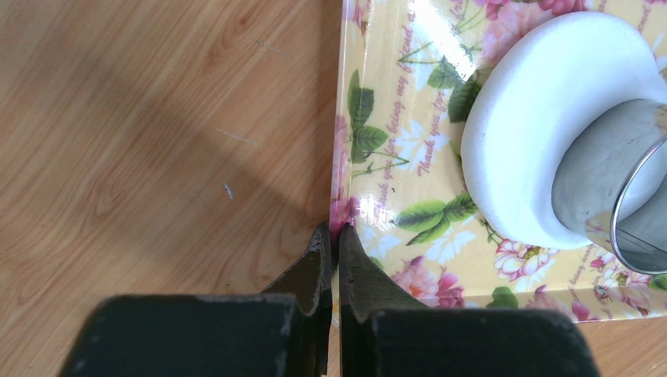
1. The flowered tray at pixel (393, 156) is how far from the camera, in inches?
Approx. 5.6 inches
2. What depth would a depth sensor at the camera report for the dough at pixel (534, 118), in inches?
Approx. 5.2 inches
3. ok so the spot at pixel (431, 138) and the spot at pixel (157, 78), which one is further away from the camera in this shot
The spot at pixel (431, 138)
